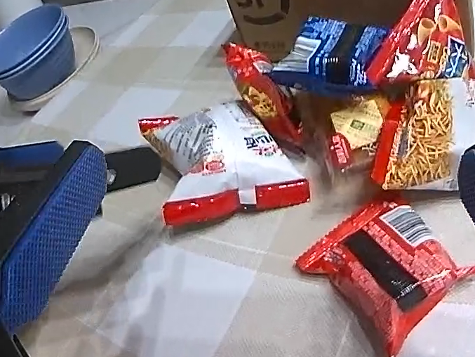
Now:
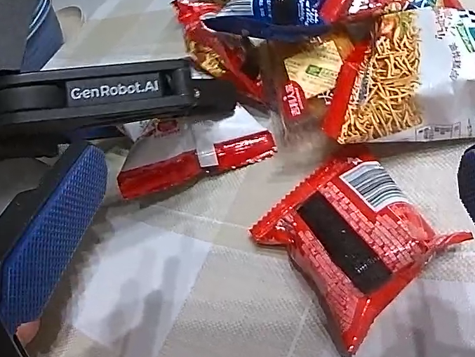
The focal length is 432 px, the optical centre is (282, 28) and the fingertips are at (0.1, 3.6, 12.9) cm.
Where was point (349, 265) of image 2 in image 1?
[395, 290]
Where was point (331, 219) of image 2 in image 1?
[376, 252]
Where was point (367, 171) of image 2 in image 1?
[402, 213]
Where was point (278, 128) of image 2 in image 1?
[314, 172]
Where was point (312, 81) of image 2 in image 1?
[356, 134]
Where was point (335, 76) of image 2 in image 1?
[377, 132]
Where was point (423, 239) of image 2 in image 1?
[453, 269]
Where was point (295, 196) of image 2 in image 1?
[339, 232]
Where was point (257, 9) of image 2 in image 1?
[313, 67]
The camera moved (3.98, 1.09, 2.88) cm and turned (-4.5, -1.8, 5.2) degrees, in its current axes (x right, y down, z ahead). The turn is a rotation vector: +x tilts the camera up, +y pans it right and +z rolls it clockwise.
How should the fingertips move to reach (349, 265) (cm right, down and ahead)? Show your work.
Same point in image 1: (395, 290)
Lens distortion: too large to triangulate
Depth ≈ 14.0 cm
Right of the camera ≈ 2.5 cm
Down from the camera ≈ 8.7 cm
Offset = (right, down, depth) - fingertips = (2.5, 8.7, 14.0) - (0.1, 3.6, 12.9) = (2.4, 5.1, 1.1) cm
Between the fingers? no
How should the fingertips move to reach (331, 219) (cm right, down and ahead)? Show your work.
Same point in image 1: (376, 252)
Lens distortion: too large to triangulate
Depth ≈ 16.0 cm
Right of the camera ≈ 2.0 cm
Down from the camera ≈ 7.6 cm
Offset = (right, down, depth) - fingertips = (2.0, 7.6, 16.0) - (0.1, 3.6, 12.9) = (1.9, 4.0, 3.1) cm
Between the fingers? no
